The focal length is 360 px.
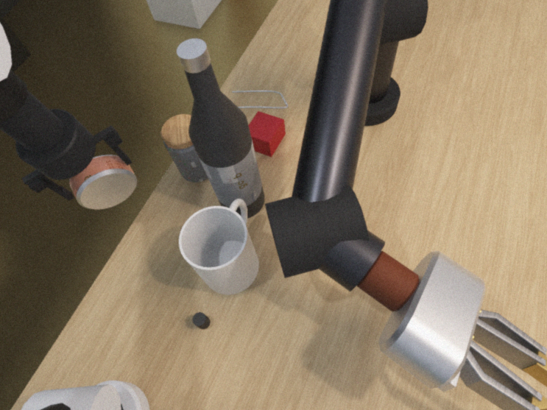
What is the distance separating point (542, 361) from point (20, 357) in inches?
60.93

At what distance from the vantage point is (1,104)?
32.4 centimetres

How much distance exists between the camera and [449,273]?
383mm

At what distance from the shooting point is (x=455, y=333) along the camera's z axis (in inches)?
13.31

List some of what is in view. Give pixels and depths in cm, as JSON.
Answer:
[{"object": "can", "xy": [104, 182], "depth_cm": 49.5}, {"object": "mug", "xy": [219, 246], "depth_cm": 57.9}, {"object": "block", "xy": [266, 132], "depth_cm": 63.3}, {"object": "jar", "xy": [182, 148], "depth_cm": 56.2}]

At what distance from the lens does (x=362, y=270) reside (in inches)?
14.55

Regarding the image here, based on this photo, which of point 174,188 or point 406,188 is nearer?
point 406,188

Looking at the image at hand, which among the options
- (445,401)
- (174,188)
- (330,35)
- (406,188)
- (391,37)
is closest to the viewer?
(330,35)

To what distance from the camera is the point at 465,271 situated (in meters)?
0.392

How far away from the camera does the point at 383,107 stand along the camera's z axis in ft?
2.118

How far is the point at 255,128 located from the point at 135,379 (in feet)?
1.419

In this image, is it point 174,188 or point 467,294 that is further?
point 174,188

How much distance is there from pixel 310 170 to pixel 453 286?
0.617 ft

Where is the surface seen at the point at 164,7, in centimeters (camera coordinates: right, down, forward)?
(-61.7, -111.7, 206.4)

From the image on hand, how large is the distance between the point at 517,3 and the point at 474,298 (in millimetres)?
745

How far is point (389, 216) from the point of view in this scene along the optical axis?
58.2 cm

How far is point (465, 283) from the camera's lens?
1.244 ft

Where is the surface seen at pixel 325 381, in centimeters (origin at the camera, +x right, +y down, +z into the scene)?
(6.8, 23.1, 47.6)
